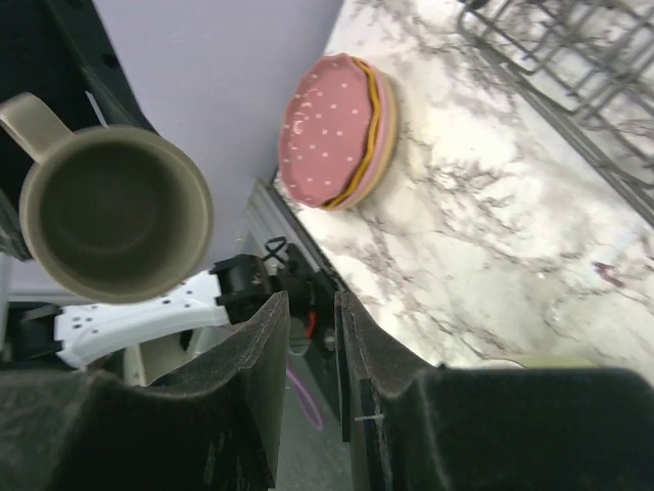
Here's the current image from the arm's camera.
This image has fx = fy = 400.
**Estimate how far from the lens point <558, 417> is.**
~1.2 inches.

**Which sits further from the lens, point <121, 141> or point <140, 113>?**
Point <140, 113>.

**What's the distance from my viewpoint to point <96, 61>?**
~8.0 inches.

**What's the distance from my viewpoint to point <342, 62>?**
~19.8 inches.

